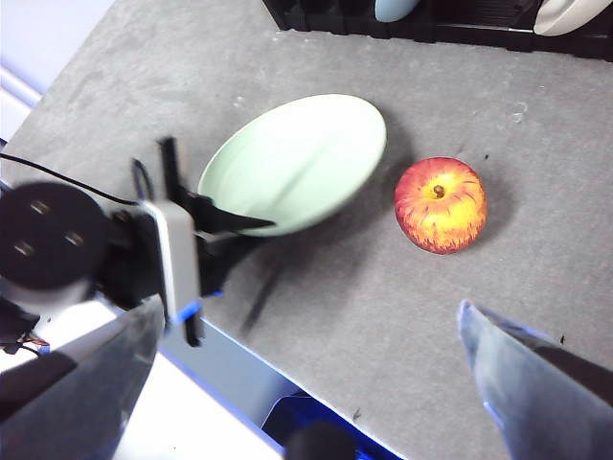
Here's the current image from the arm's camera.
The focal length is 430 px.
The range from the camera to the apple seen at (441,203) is 12.5 inches.
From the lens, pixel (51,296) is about 9.5 inches away.
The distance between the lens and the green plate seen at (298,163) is 17.7 inches.
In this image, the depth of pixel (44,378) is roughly 3.3 inches.
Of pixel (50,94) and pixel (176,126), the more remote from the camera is pixel (50,94).
